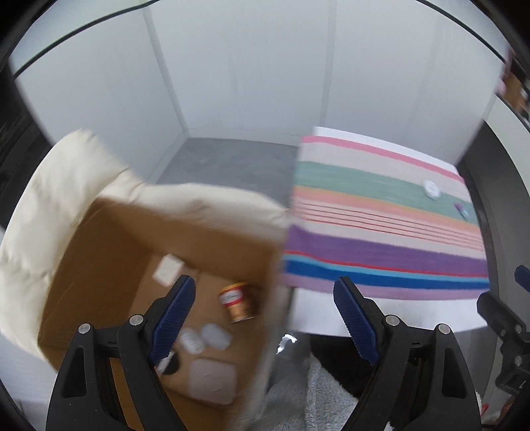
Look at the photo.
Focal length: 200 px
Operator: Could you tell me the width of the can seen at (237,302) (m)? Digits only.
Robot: 0.049
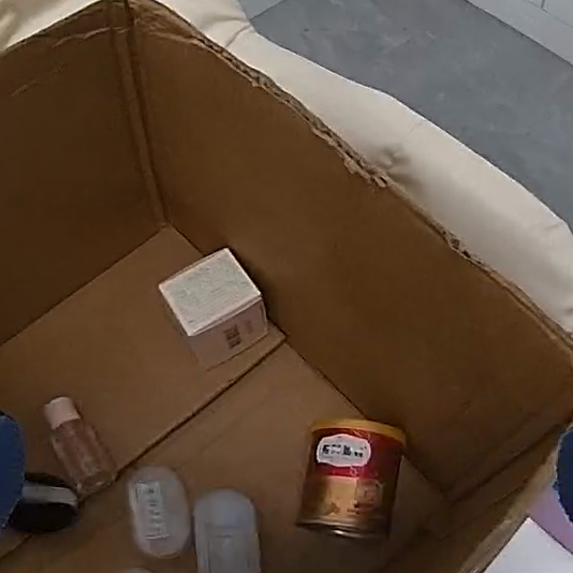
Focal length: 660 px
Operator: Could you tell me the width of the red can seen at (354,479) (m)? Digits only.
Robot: 0.053
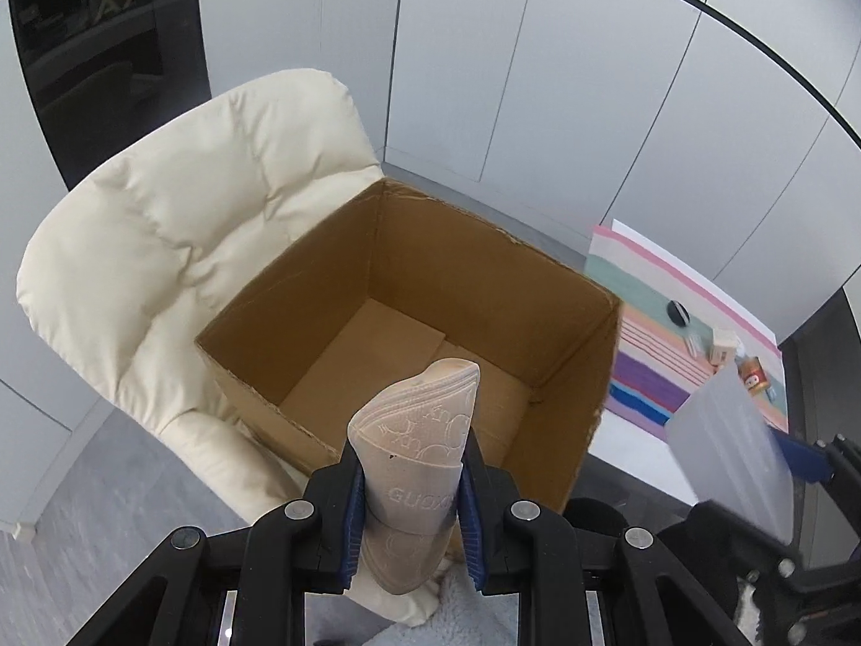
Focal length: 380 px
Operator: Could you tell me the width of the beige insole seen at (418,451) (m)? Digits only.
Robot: 0.024
